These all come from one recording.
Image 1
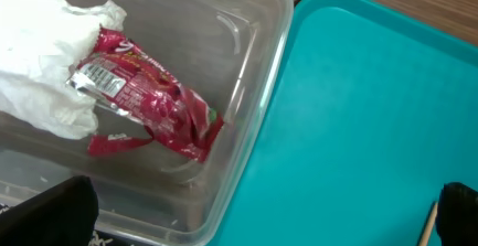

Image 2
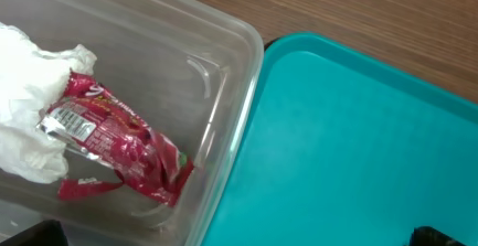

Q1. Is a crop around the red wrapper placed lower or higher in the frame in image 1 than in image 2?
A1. higher

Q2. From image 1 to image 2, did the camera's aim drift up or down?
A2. up

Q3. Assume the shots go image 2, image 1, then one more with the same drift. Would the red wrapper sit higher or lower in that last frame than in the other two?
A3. higher

